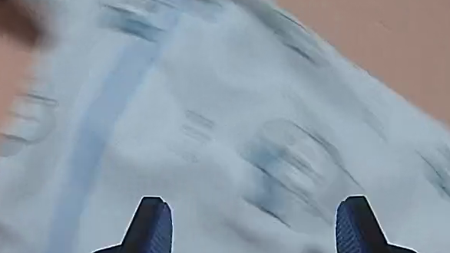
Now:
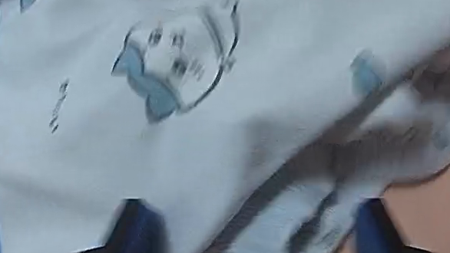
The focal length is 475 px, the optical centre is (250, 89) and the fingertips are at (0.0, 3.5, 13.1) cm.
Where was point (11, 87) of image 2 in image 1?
[167, 86]
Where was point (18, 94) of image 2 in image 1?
[169, 96]
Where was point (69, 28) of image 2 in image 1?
[234, 72]
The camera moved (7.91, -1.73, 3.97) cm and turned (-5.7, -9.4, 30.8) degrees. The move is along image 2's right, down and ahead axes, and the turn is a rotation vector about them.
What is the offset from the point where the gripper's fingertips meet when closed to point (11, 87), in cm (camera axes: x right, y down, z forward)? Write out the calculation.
Match in image 1: (167, 86)
Lens distortion: too large to triangulate
Estimated depth ≈ 15.0 cm
Right of the camera ≈ -8.3 cm
Down from the camera ≈ -0.1 cm
From the fingertips = (right, down, depth) - fingertips = (-8.3, -0.1, 15.0) - (0.0, 3.5, 13.1) = (-8.3, -3.6, 1.9) cm
Between the fingers? no
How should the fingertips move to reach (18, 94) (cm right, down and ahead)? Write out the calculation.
Match in image 1: (169, 96)
Lens distortion: too large to triangulate
Estimated depth ≈ 14.8 cm
Right of the camera ≈ -7.9 cm
Down from the camera ≈ 0.2 cm
From the fingertips = (right, down, depth) - fingertips = (-7.9, 0.2, 14.8) - (0.0, 3.5, 13.1) = (-7.9, -3.3, 1.7) cm
Between the fingers? no
